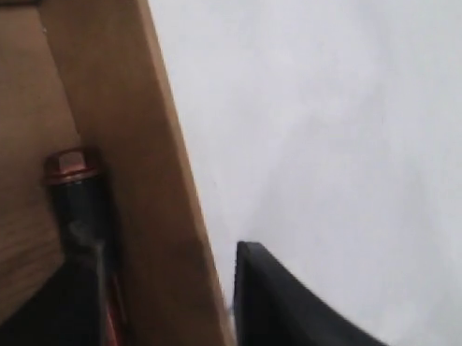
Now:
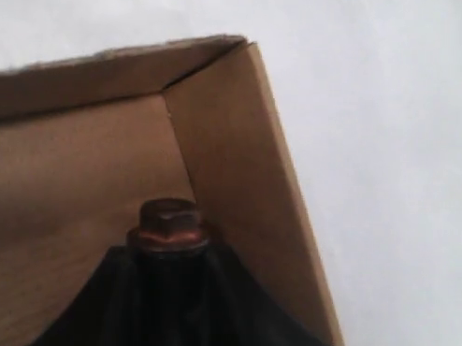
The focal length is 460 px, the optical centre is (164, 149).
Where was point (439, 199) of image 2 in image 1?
[327, 140]
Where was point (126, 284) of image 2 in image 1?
on the gripper
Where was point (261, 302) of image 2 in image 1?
on the gripper
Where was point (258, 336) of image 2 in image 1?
on the gripper
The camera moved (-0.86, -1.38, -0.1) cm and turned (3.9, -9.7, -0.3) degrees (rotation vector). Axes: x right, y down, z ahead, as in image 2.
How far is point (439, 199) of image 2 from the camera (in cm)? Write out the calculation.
Match in image 1: (327, 140)
Lens distortion: small
Without the rotation = (327, 140) rotated by (-3.9, 9.7, 0.3) degrees = (421, 173)
Disparity in y = 173 - 199 = -26 px
Pixels from centre = 173 - 149 = 24 px
Depth = (focal length · move down - pixels from centre · move ahead) / disparity = (460 · (-1.38) - 24 · (-0.1)) / (-26) = (-634.8 - (-2.4)) / (-26) = -632.4 / (-26) = 24.3 cm
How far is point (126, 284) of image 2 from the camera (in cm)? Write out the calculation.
Match in image 1: it moves with the camera, so can't triangulate
Estimated depth ≈ 9.4 cm
